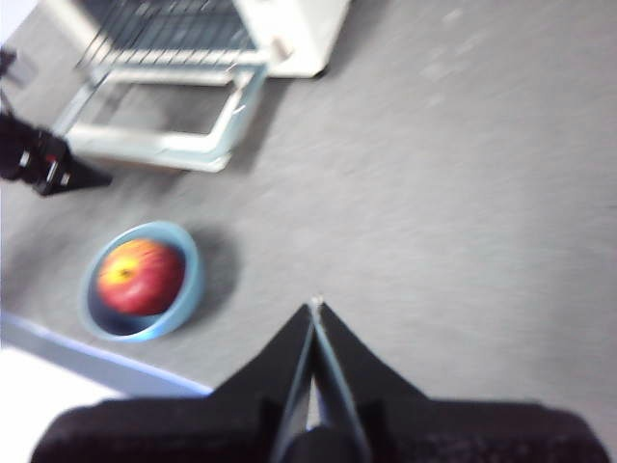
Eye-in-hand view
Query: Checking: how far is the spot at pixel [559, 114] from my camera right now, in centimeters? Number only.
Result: 43.5
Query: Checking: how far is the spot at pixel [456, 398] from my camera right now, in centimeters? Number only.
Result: 34.4
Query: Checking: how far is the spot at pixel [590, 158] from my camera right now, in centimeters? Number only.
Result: 40.6
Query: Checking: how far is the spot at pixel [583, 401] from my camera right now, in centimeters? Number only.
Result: 32.0
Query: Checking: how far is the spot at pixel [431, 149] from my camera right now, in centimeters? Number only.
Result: 45.8
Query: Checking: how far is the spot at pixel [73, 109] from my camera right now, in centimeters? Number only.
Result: 60.1
